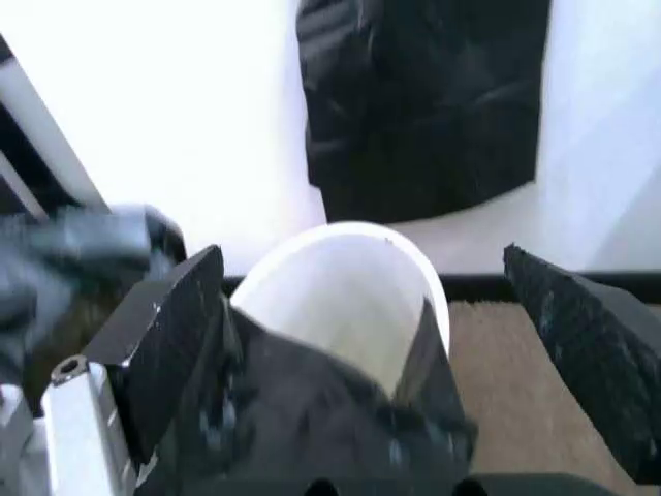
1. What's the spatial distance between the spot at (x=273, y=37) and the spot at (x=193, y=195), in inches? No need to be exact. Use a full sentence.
The spot at (x=273, y=37) and the spot at (x=193, y=195) sit about 12 inches from each other.
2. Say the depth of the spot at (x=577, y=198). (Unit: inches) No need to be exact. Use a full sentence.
The camera's distance to the spot at (x=577, y=198) comes out to 16 inches.
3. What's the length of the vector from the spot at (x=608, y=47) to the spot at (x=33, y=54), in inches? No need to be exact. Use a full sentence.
distance from the spot at (x=608, y=47) to the spot at (x=33, y=54) is roughly 35 inches
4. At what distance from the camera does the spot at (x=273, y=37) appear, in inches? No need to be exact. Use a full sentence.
Relative to the camera, the spot at (x=273, y=37) sits at a depth of 18 inches.
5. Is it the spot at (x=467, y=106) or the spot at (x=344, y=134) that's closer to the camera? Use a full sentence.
Of the spot at (x=467, y=106) and the spot at (x=344, y=134), nearest the camera position is the spot at (x=467, y=106).
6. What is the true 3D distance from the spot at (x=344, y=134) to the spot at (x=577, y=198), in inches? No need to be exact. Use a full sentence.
The real-world distance between the spot at (x=344, y=134) and the spot at (x=577, y=198) is approximately 12 inches.
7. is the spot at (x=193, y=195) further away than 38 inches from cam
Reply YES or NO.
NO
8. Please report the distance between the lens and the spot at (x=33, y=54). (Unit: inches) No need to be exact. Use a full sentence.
From where the picture was taken, the spot at (x=33, y=54) is about 24 inches away.
